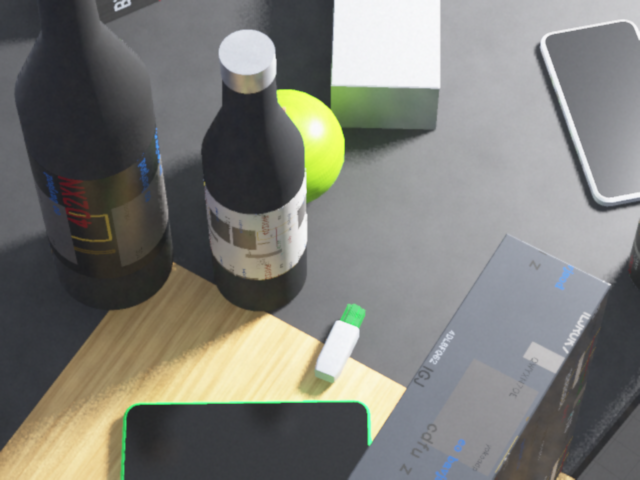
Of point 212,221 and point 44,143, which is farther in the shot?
point 212,221

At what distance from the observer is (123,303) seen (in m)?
1.19

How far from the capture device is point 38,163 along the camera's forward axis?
1077 mm

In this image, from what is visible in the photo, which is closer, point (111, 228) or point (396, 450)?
point (396, 450)

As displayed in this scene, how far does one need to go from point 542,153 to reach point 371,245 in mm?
135

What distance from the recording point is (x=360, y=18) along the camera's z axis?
1262 millimetres

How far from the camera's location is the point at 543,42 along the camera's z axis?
51.25 inches

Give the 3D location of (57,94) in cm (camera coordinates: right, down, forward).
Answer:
(-14.2, -7.9, 102.4)

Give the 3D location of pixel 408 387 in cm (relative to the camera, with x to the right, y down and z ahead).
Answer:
(4.3, 7.2, 92.9)

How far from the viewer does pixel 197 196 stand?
1.25 meters

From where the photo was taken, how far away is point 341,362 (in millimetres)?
1166

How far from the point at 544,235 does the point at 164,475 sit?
0.29 m

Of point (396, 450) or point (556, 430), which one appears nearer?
point (396, 450)

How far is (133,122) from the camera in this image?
1.05m

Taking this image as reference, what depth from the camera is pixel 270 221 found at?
3.641 ft

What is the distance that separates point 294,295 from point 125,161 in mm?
180

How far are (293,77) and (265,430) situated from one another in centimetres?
27.2
